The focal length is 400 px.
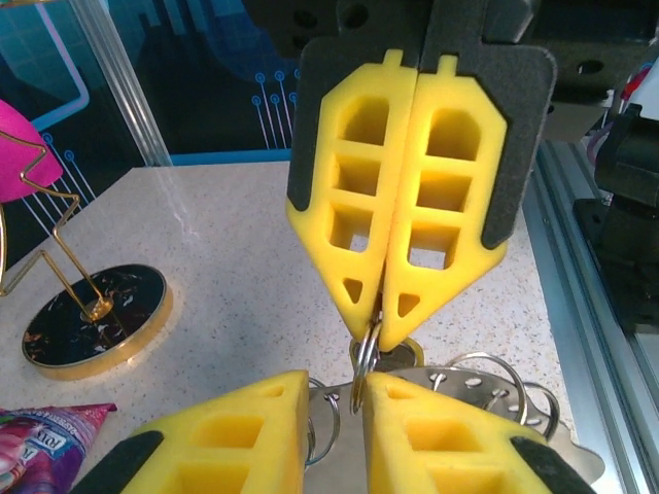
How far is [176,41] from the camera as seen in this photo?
69.9cm

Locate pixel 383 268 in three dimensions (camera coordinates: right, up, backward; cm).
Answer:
(1.2, -0.5, -9.2)

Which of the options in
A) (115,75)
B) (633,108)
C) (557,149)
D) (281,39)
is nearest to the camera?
(281,39)

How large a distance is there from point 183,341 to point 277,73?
0.49 metres

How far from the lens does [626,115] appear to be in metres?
0.33

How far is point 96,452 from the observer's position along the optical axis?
0.33 m

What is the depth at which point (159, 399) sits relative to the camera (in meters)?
0.36

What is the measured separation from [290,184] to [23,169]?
1.384ft

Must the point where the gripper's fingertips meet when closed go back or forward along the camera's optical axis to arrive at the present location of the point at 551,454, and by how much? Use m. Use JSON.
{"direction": "back", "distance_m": 0.033}

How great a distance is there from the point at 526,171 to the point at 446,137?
0.02 meters

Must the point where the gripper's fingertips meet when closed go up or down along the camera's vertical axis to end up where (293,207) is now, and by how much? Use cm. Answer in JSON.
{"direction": "up", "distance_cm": 4.3}

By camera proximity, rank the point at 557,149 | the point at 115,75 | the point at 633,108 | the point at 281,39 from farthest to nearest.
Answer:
the point at 115,75 > the point at 557,149 > the point at 633,108 > the point at 281,39

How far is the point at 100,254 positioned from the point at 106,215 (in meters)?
0.12

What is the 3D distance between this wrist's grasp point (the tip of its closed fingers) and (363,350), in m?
0.01

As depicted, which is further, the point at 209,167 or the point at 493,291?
the point at 209,167

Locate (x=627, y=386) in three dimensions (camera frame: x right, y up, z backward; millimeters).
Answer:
(229, -107, -304)

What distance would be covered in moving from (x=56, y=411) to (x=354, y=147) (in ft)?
1.25

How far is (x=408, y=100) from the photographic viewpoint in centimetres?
8.3

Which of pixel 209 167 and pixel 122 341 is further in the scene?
pixel 209 167

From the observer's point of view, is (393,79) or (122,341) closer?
(393,79)

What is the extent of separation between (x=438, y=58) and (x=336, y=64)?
2.1 centimetres

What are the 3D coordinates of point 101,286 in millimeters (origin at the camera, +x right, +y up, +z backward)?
(-272, -48, -474)

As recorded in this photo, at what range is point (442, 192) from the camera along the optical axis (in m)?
0.09

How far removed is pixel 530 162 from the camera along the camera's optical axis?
3.12 inches

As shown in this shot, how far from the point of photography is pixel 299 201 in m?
0.09

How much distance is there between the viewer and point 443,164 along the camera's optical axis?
83 mm

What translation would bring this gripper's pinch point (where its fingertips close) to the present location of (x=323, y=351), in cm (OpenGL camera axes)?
(-0.7, -6.4, -28.2)
